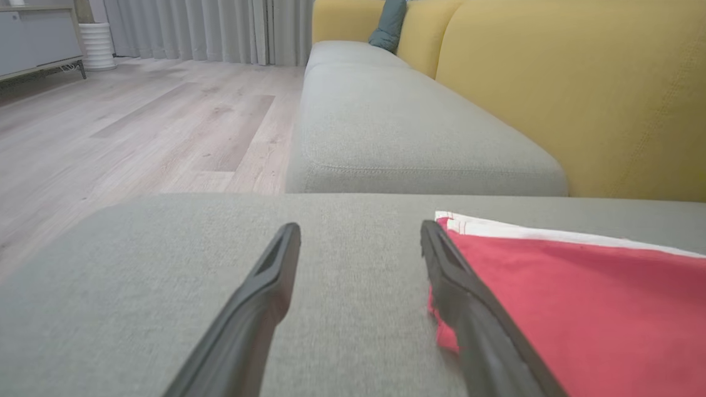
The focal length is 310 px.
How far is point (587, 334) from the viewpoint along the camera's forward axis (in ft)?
0.630

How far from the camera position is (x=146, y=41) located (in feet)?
10.468

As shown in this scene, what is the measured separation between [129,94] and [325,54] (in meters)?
1.371

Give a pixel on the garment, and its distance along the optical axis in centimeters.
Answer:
(616, 317), 20.0 centimeters

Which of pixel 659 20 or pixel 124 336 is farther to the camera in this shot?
pixel 659 20

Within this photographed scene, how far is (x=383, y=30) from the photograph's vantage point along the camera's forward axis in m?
2.199

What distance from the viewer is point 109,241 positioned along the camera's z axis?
0.934ft

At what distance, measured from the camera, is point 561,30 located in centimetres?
69.6

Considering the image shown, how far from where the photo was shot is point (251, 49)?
3.314 meters

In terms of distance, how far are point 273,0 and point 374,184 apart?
11.084 feet

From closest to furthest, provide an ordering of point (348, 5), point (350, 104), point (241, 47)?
point (350, 104), point (348, 5), point (241, 47)

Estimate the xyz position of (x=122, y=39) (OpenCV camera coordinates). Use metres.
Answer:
(-2.406, -1.669, 3.152)

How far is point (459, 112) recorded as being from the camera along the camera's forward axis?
0.779 meters

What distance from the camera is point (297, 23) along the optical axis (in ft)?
10.686

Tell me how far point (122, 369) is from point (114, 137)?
159.6cm

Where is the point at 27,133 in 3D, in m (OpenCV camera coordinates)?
(-1.505, -0.303, 1.367)

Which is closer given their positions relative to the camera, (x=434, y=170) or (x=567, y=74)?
(x=434, y=170)

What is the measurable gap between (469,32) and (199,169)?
45.80 inches
